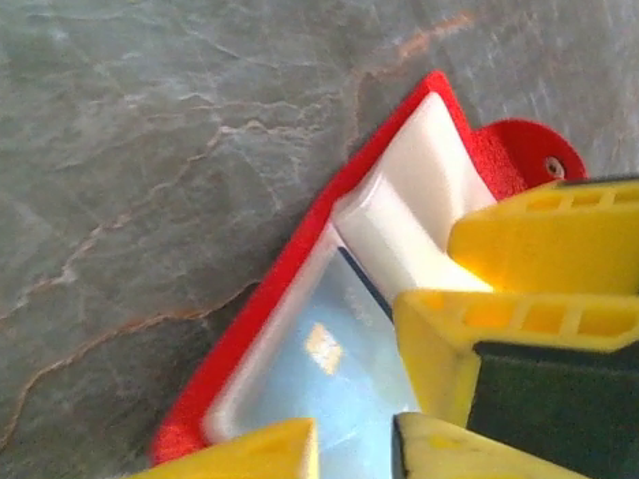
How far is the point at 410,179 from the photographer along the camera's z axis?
161mm

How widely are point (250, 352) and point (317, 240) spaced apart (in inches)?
1.37

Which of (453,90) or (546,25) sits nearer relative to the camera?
(453,90)

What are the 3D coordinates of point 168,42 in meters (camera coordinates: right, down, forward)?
(-0.034, -0.045, 0.124)

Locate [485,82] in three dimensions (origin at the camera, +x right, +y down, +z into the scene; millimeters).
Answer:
(67, -63, 214)

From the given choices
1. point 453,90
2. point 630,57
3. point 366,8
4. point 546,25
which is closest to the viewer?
point 366,8

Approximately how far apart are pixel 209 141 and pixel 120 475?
2.97 inches

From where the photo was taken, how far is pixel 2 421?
0.098 m

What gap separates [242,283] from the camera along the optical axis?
133 mm

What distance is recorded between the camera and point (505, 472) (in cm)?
6.8

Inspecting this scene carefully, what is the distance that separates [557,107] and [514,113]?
44 mm

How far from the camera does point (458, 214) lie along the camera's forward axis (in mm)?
177

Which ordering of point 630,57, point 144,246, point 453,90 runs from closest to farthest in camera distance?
point 144,246
point 453,90
point 630,57

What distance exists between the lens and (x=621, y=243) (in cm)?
14.3

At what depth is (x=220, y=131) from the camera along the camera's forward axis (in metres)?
0.132

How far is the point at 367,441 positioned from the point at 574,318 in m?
0.063

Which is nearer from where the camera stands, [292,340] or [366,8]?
[292,340]

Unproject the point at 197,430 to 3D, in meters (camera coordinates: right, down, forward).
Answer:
(-0.025, 0.039, 0.110)

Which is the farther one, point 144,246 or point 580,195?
point 580,195

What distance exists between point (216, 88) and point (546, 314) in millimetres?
92

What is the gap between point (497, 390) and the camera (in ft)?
0.339

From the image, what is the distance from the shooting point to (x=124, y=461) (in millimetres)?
112
